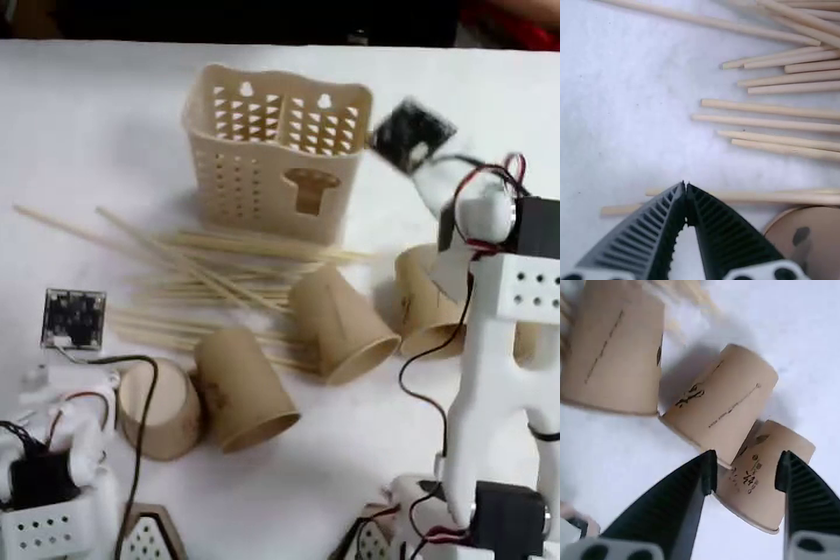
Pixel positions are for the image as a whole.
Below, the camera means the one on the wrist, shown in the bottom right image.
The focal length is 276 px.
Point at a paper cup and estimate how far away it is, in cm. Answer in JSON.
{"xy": [769, 474], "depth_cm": 23.1}
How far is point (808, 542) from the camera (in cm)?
7.7
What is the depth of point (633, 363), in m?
0.189
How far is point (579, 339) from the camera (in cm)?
18.4
